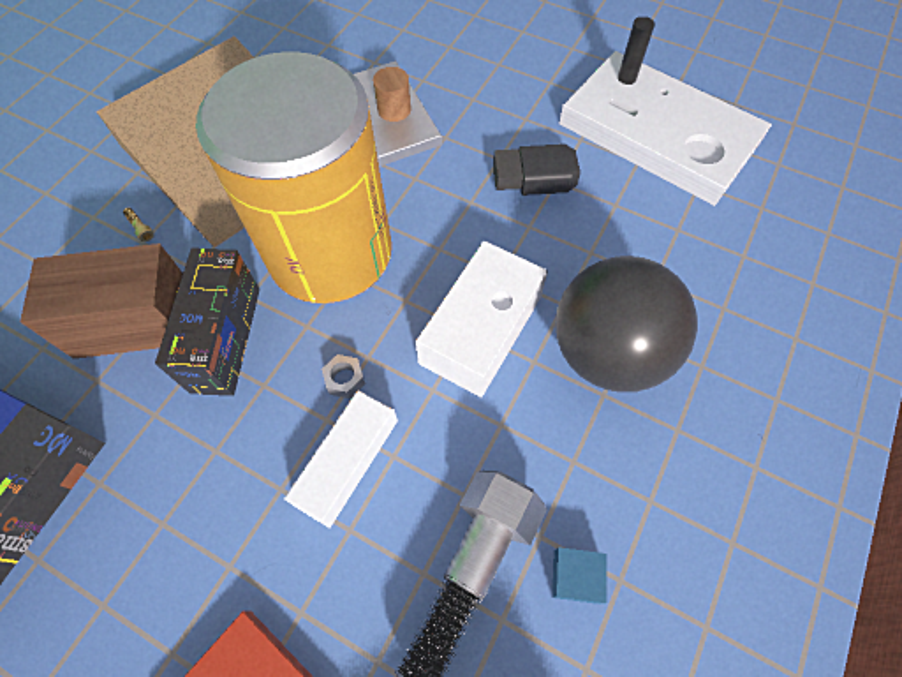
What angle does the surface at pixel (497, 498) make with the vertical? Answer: 89 deg
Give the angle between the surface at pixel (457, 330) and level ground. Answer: 0 deg
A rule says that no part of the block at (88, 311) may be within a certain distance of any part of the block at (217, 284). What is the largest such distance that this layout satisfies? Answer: 7 mm
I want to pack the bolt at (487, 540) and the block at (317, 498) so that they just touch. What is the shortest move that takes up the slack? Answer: 49 mm
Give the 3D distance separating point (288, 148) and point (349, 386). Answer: 119 mm
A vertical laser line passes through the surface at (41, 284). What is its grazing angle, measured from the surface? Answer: 90 deg
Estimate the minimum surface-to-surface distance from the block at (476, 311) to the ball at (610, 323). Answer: 14 mm
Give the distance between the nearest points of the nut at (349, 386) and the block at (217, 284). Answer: 47 mm
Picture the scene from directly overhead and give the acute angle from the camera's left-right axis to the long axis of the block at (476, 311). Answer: 60 deg
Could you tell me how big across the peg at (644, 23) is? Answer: 13 mm
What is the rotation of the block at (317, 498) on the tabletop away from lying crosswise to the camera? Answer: 60 deg
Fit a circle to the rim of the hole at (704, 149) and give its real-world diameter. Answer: 25 mm
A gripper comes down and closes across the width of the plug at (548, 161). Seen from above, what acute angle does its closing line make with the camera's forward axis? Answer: 4 deg
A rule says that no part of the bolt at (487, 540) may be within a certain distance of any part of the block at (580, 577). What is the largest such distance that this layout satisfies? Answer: 12 mm
